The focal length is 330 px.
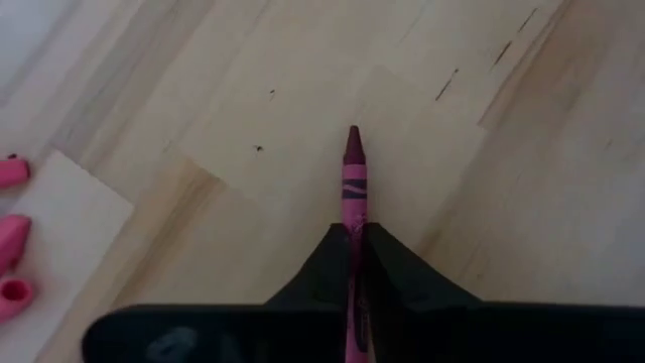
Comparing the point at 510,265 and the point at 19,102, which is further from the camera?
the point at 19,102

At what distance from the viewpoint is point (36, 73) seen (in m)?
0.123

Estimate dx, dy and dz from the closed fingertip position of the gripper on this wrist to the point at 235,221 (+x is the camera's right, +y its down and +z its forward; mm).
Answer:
(-41, -7, 2)

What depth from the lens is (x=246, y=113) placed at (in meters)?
0.114

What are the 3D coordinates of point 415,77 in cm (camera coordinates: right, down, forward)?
(3.1, -3.6, 11.0)

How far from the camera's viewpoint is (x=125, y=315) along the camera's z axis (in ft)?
0.110

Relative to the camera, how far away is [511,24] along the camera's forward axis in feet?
0.354

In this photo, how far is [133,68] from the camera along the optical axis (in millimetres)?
119

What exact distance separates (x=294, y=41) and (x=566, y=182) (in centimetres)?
10.1

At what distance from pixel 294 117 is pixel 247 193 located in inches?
1.20

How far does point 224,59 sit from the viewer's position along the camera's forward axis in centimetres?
11.6

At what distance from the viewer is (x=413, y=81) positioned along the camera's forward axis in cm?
11.0

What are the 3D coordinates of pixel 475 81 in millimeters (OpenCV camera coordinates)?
(50, -34, 108)

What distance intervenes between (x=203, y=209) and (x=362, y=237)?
2.20 inches

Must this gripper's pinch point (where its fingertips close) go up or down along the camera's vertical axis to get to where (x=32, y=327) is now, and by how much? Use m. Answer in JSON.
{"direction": "down", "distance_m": 0.032}

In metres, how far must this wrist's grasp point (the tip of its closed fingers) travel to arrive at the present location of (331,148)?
0.032

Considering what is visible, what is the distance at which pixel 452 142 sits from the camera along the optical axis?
107 mm

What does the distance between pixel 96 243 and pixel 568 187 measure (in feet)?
0.527

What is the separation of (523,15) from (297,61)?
0.253ft

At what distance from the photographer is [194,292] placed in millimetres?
111

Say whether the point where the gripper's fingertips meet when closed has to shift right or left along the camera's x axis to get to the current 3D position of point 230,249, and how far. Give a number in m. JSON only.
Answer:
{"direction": "left", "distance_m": 0.042}

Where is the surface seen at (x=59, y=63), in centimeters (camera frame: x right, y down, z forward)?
(-10.0, -4.6, 12.2)
